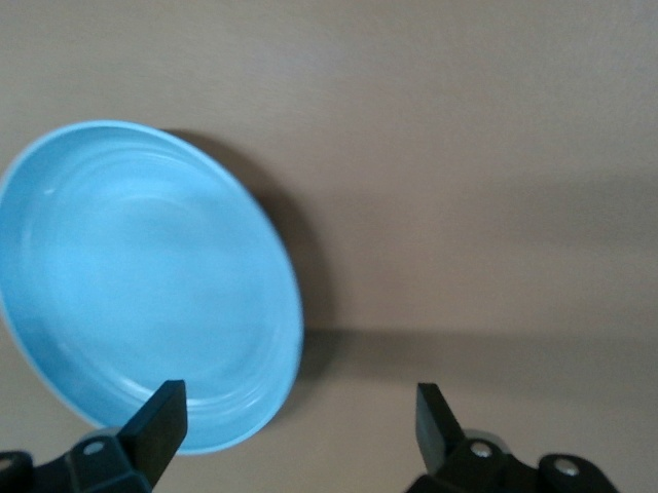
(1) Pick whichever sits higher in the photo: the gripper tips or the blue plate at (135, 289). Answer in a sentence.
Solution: In the photo, the blue plate at (135, 289) appears higher than the gripper tips.
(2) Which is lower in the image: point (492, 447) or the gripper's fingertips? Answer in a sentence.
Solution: Point (492, 447) is lower in the image.
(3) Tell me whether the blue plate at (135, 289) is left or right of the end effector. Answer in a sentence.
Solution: Measured against the claw, the blue plate at (135, 289) lies left.
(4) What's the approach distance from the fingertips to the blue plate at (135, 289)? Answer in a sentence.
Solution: The approach-axis offset between the TCP and the blue plate at (135, 289) is 8.5 cm.
